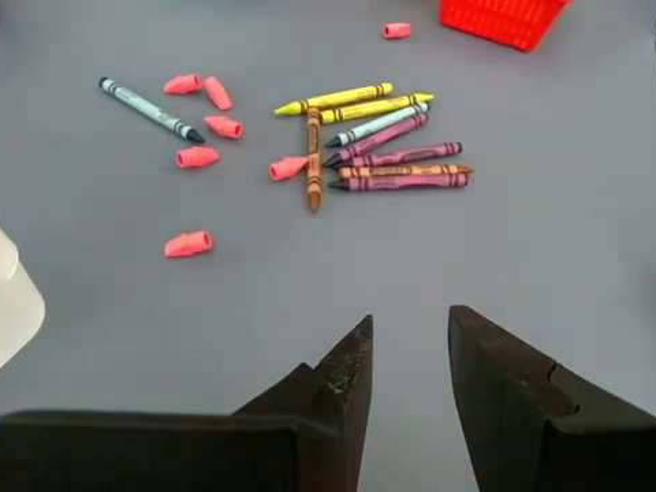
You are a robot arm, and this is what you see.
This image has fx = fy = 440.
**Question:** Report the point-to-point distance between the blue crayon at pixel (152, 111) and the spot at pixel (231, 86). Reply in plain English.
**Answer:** approx 2.4 inches

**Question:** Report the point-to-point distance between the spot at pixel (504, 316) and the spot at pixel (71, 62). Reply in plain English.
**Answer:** approx 13.6 inches

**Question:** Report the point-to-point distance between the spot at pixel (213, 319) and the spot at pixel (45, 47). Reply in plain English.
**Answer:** approx 10.4 inches

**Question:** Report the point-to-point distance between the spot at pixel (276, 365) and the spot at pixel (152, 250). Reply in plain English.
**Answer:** approx 3.8 inches

